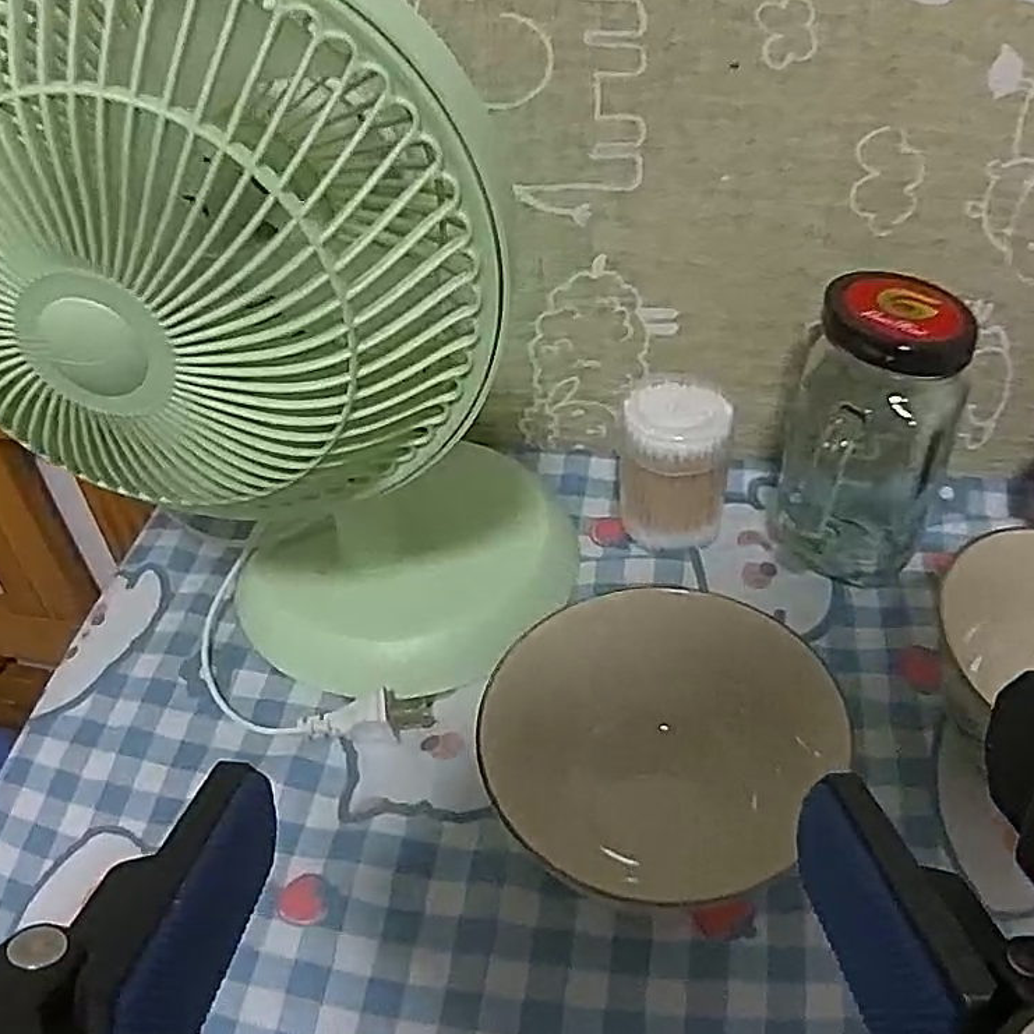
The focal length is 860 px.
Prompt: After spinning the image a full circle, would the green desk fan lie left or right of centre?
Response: left

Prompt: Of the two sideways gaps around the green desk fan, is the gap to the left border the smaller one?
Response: yes

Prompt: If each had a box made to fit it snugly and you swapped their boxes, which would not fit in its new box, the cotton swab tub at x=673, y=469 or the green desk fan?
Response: the green desk fan

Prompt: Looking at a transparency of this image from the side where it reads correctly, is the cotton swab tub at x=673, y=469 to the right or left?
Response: right

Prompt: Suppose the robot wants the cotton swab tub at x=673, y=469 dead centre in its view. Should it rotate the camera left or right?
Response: right

